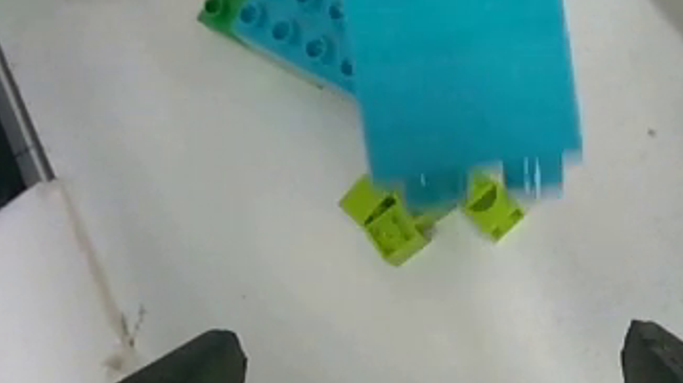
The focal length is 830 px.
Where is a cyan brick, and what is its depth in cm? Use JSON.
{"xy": [461, 44], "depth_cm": 11.8}
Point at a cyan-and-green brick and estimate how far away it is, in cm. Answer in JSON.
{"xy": [281, 11], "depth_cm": 30.7}
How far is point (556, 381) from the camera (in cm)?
28.5
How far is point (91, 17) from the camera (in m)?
0.36
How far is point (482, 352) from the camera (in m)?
0.29
